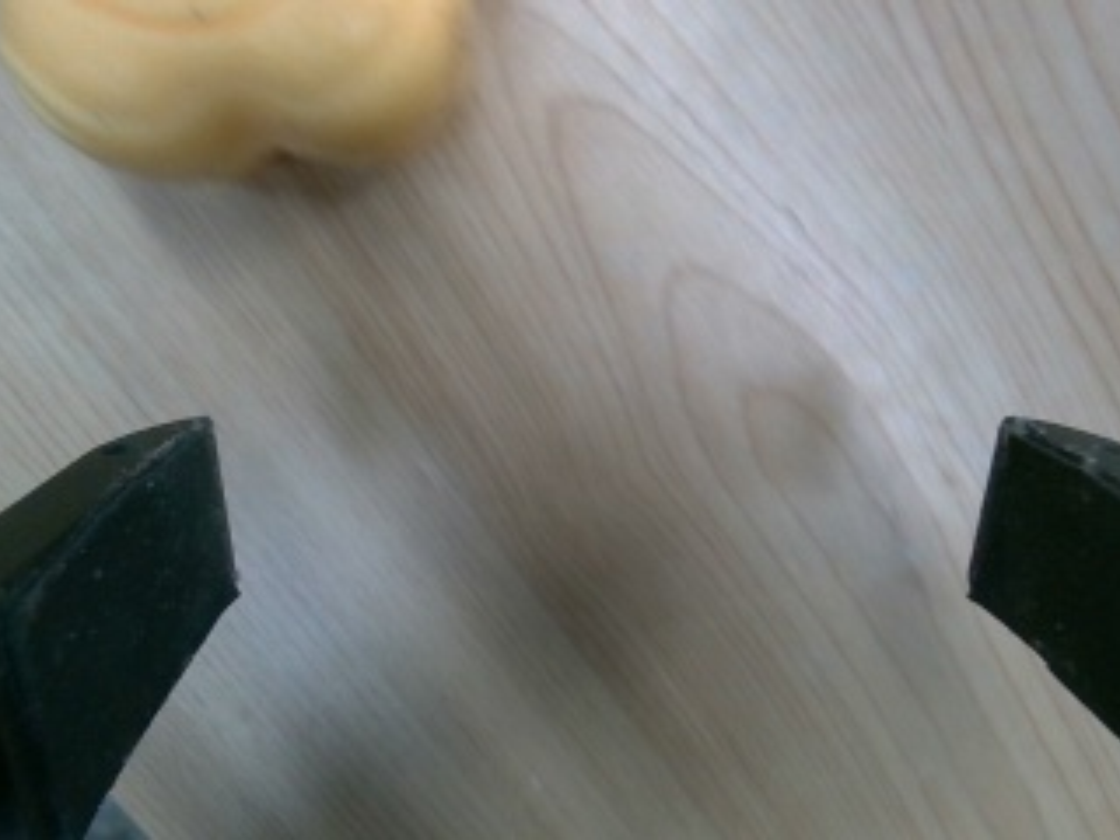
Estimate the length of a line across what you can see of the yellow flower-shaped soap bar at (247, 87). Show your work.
Physical span ≈ 4.5 cm
Edge pixels: (22, 87), (453, 87)
Span in the image = 453 − 22 = 431 px
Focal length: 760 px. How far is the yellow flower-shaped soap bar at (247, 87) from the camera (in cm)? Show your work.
Depth = focal length × physical span ÷ span in the image = 760 × 4.5 ÷ 431 = 7.9 cm
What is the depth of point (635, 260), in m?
0.112
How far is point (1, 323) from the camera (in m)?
0.113
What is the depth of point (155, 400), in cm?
11.5
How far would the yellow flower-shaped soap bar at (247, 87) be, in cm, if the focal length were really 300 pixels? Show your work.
Depth = focal length × physical span ÷ span in the image = 300 × 4.5 ÷ 431 = 3.1 cm
